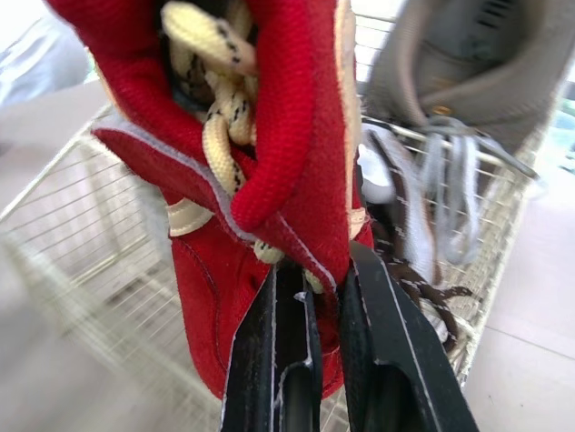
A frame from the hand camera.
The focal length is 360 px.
Which is the more faraway one, pixel column 372, row 84 or pixel column 411, row 20? Tell me briefly.

It would be pixel column 372, row 84.

Is pixel column 232, row 105 further away from the camera than pixel column 47, row 32? Return a boolean.

false

depth of pixel column 106, row 66
Tell me briefly.

60 millimeters.

Can you tell how much farther the camera is from pixel column 32, row 64 than from pixel column 541, row 22? Tell me briefly.

Close to 510 millimeters.

How far apart, point to point, are pixel column 106, row 66 and pixel column 32, row 64? Tell me briefly.

That's roughly 769 millimeters.

